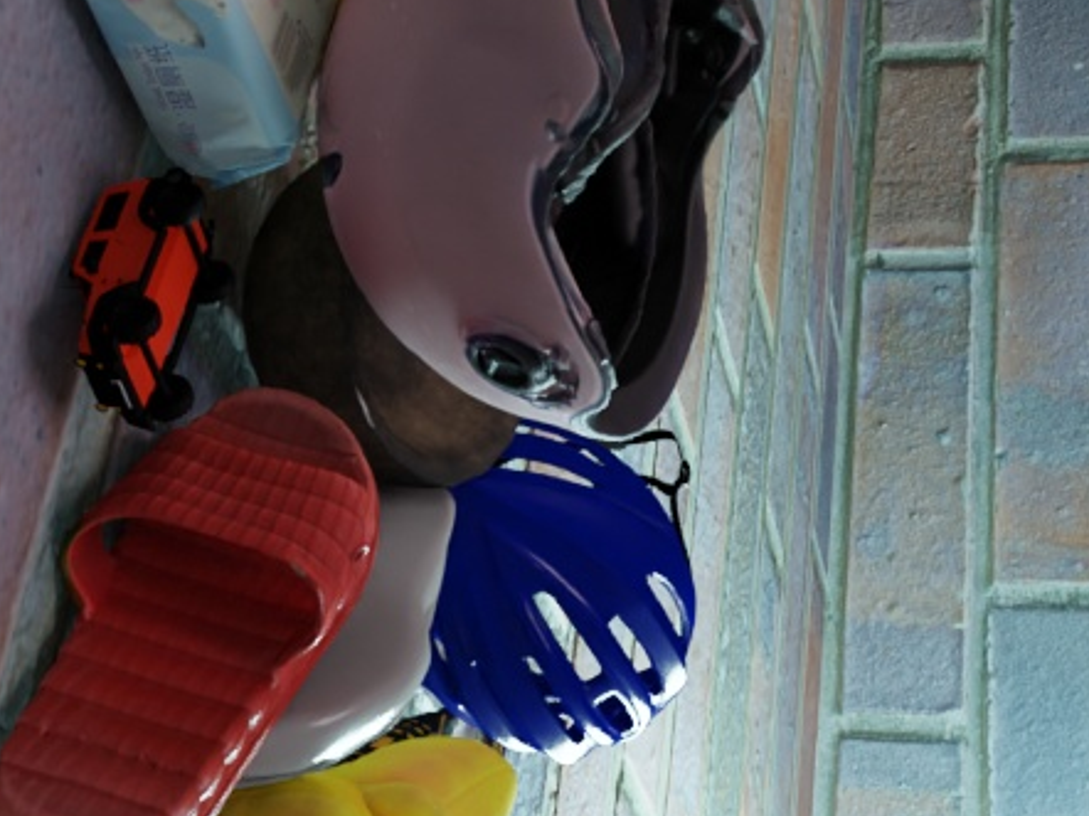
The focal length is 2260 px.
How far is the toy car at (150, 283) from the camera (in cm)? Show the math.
Edge pixels: (141, 176), (161, 431)
True size: about 9.4 cm
Size in the image = sqrt((161 - 141)^2 + (431 - 176)^2) = 256 px
Depth = focal length * true size / size in the image = 2260 * 9.4 / 256 = 83.0 cm
